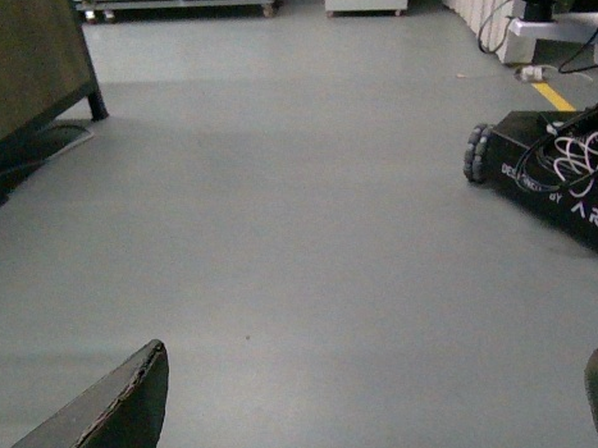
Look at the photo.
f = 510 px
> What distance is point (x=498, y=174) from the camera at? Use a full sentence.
Point (x=498, y=174) is at a depth of 116.8 cm.
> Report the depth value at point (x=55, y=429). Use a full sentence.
The camera is separated from point (x=55, y=429) by 7.5 cm.
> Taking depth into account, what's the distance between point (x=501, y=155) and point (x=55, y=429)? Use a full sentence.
The vector from point (x=501, y=155) to point (x=55, y=429) has a length of 119.1 cm.
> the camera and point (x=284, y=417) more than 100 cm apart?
no
